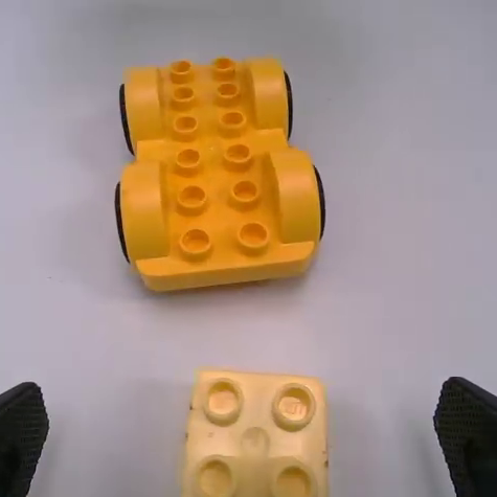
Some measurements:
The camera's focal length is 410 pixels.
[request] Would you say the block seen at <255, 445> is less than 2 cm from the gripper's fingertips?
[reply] Yes.
